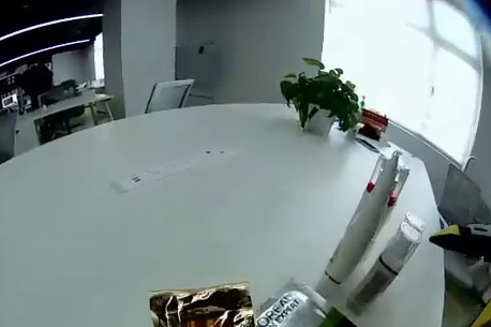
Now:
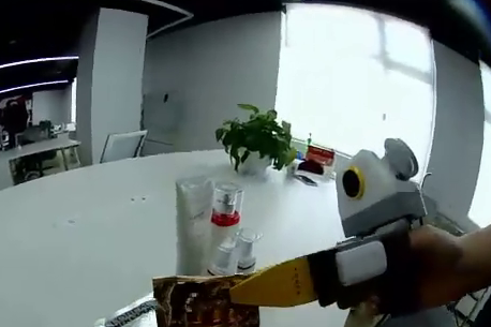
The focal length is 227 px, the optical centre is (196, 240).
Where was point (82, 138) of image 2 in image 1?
[112, 92]
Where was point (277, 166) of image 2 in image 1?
[342, 127]
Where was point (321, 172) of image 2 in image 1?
[377, 137]
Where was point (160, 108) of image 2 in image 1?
[195, 61]
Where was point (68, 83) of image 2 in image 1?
[89, 42]
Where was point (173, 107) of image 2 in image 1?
[209, 60]
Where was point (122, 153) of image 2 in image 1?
[169, 103]
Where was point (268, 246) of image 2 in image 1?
hidden
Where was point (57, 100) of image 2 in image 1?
[78, 61]
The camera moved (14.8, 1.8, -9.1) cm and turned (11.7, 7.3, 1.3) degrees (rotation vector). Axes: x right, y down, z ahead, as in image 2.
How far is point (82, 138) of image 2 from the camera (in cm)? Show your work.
Same point in image 1: (112, 92)
Lens distortion: too large to triangulate
Depth ≈ 254.1 cm
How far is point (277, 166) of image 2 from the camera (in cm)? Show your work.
Same point in image 1: (342, 127)
Lens distortion: too large to triangulate
Depth ≈ 103.1 cm
